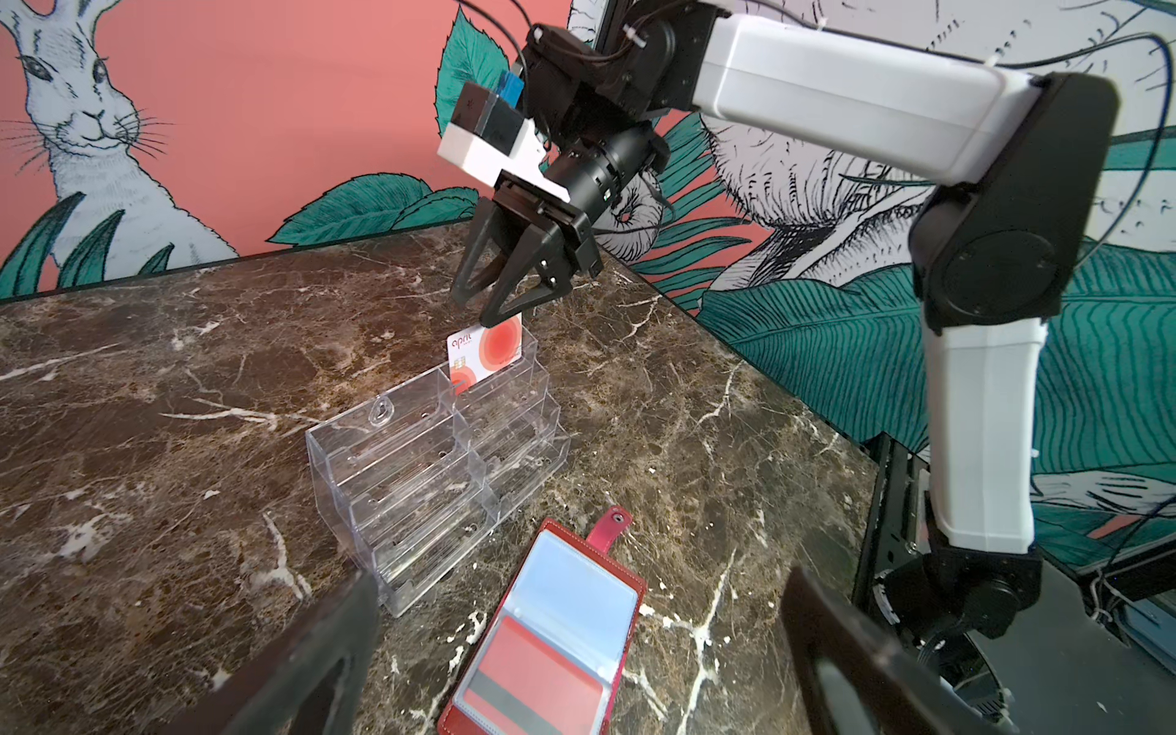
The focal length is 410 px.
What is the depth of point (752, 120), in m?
0.276
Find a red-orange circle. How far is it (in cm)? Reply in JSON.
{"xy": [496, 343], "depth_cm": 37.7}
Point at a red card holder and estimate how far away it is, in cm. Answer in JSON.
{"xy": [533, 693], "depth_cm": 28.1}
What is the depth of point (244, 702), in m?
0.061
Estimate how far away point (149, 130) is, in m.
0.385
